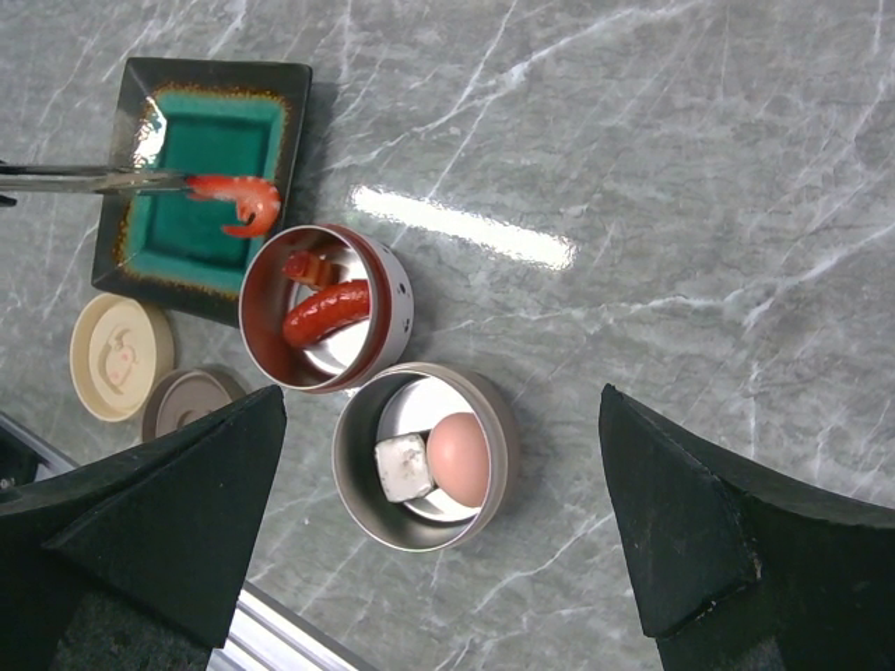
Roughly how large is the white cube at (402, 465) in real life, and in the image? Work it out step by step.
True span ≈ 4.2 cm
Endpoints: (395, 436), (411, 500)
Span in the image = √((411 - 395)² + (500 - 436)²) = 66 px
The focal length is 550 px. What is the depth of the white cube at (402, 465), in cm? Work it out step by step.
Distance from the camera = focal length · true span / span in the image = 550 · 4.2 / 66 = 35.0 cm
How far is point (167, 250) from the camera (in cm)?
47.8
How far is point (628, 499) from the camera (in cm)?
12.2
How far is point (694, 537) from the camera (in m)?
0.088
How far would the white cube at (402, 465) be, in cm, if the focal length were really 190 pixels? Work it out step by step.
Distance from the camera = focal length · true span / span in the image = 190 · 4.2 / 66 = 12.1 cm
